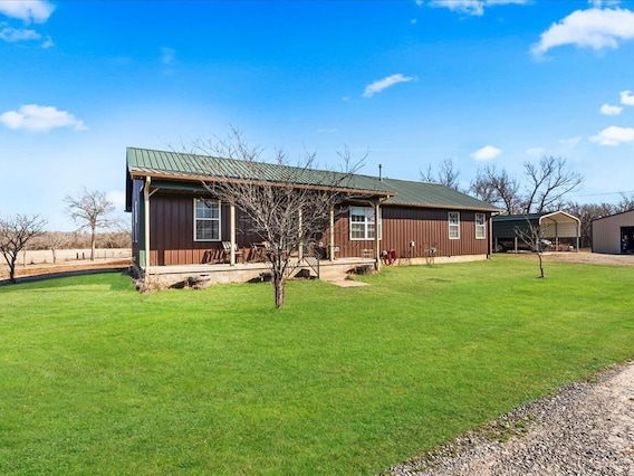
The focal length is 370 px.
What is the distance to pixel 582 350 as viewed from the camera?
16.9 ft

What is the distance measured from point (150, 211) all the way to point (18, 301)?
13.1 ft

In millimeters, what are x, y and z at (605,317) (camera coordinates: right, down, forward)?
(5559, 1537, 7085)

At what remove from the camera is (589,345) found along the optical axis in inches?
211

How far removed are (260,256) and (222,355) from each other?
7.84 metres

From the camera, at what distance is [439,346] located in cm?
530

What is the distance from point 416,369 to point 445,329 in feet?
6.76

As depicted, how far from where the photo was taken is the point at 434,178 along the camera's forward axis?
4574 centimetres

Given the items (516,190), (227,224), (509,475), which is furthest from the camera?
(516,190)

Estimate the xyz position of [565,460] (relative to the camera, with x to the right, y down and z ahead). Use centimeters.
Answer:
(177, 159, 263)

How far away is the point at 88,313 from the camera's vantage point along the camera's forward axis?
24.1ft

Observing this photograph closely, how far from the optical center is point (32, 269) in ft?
74.1

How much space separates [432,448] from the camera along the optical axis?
2.79 metres

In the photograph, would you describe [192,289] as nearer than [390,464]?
No

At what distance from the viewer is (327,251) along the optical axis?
1427 centimetres

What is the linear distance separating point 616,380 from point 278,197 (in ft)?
21.3

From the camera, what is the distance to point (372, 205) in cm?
1494

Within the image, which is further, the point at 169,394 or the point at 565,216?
the point at 565,216

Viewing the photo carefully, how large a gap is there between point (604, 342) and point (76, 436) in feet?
22.2

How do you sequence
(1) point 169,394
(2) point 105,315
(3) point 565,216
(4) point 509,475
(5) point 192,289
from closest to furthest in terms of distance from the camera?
(4) point 509,475
(1) point 169,394
(2) point 105,315
(5) point 192,289
(3) point 565,216

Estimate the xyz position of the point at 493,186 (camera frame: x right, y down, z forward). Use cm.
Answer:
(2116, -622, 4403)

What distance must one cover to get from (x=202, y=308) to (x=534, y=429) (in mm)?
6229

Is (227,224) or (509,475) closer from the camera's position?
(509,475)
